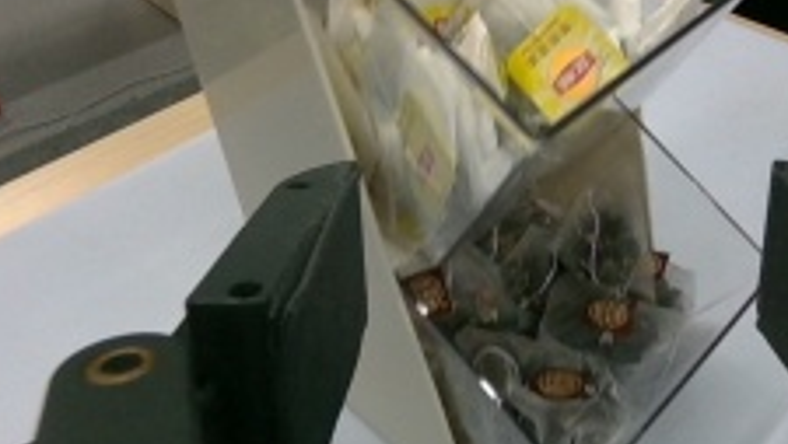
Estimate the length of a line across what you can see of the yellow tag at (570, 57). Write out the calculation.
Real span ≈ 2.9 cm
Opposite edges: (526, 97), (602, 29)
Apparent span = √((602 − 526)² + (97 − 29)²) = 102 px
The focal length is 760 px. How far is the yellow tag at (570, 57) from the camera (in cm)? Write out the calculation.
Distance from the camera = focal length × real span / apparent span = 760 × 2.9 / 102 = 21.6 cm
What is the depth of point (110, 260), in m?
0.411
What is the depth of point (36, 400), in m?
0.345
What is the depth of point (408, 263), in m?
0.236
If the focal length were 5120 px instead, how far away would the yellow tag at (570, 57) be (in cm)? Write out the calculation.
Distance from the camera = focal length × real span / apparent span = 5120 × 2.9 / 102 = 145.6 cm
